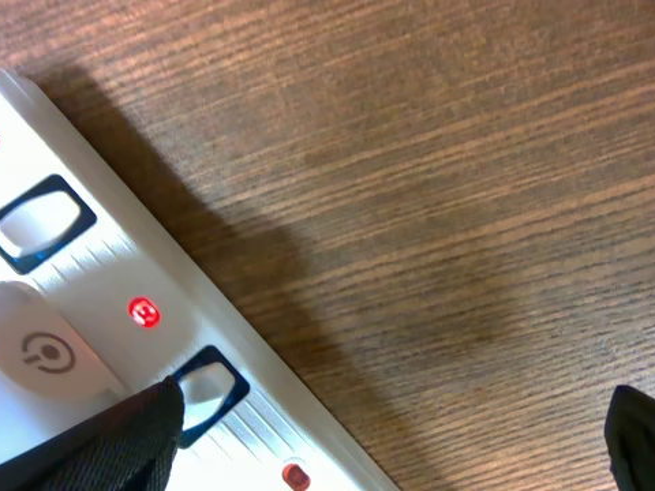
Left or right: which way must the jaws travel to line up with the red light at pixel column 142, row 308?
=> left
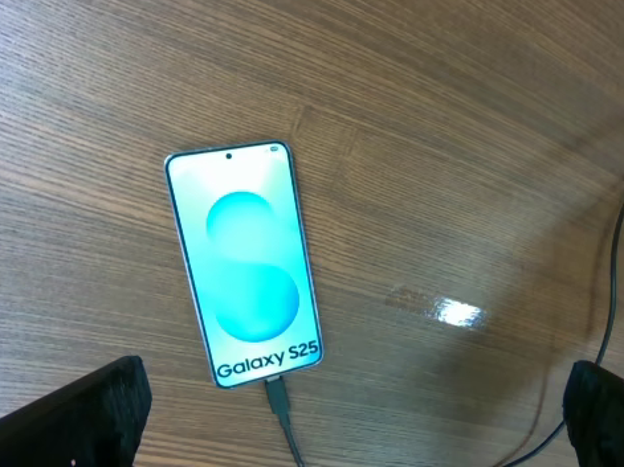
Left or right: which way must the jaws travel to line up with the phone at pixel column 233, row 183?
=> left
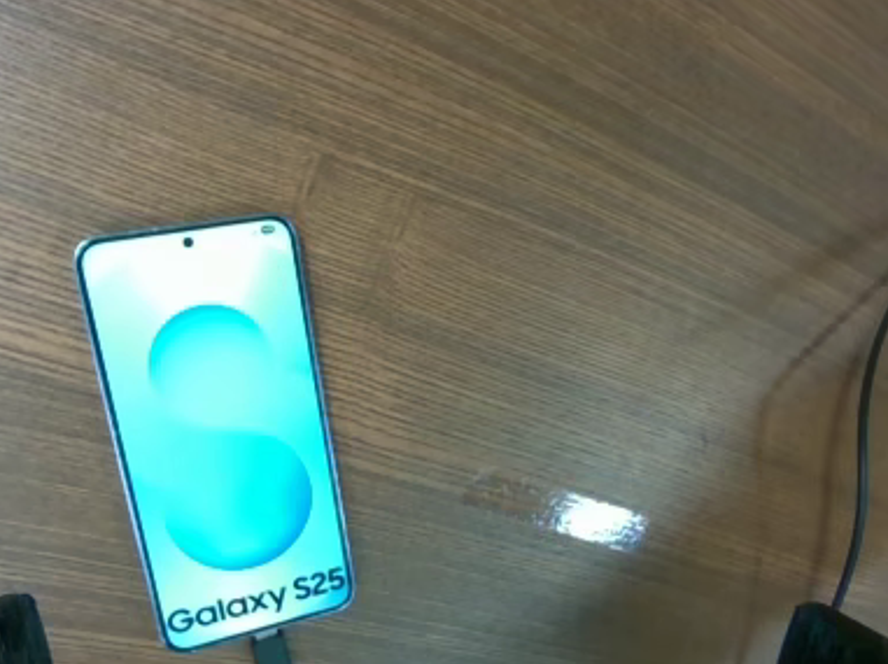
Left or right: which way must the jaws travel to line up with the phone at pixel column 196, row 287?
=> left
